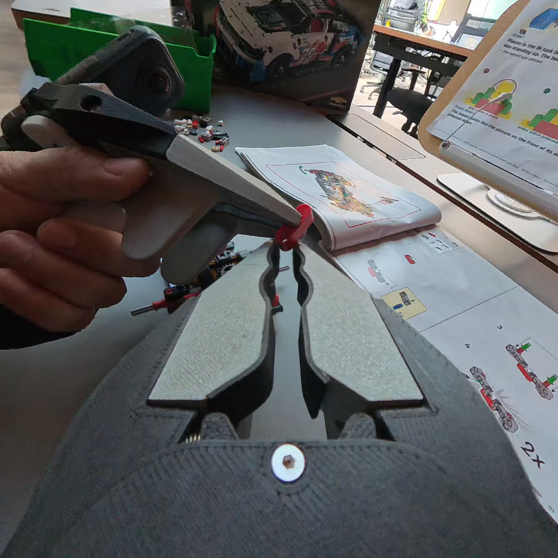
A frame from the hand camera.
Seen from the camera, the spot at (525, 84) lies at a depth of 35.9 cm.
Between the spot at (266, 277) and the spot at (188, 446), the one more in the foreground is the spot at (188, 446).
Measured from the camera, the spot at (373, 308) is 9.1 cm away.
